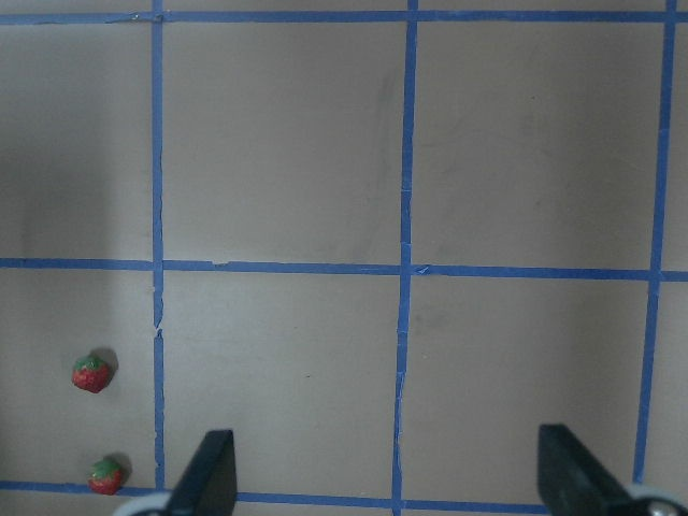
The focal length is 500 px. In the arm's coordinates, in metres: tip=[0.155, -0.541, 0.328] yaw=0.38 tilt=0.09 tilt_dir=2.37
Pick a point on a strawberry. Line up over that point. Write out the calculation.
Strawberry: pixel (91, 373)
Where the gripper would land: (375, 311)
Error right in the picture ≈ -0.272 m
Error up in the picture ≈ -0.051 m
Picture right, in the arm's axes = (cos(yaw), sin(yaw)) = (cos(0.38), sin(0.38)) = (0.929, 0.371)
Picture up, in the arm's axes = (-sin(yaw), cos(yaw)) = (-0.371, 0.929)
Move = error right × picture right + error up × picture up = -0.272 × (0.929, 0.371) + (-0.051) × (-0.371, 0.929) = (-0.234, -0.148) m
Goal = tip + move = (0.155, -0.541) + (-0.234, -0.148) = (-0.079, -0.689) m
Length of the move = √((-0.234)² + (-0.148)²) = 0.277 m
Already lined up (within 0.02 m)? 0.277 ≥ 0.02, so no
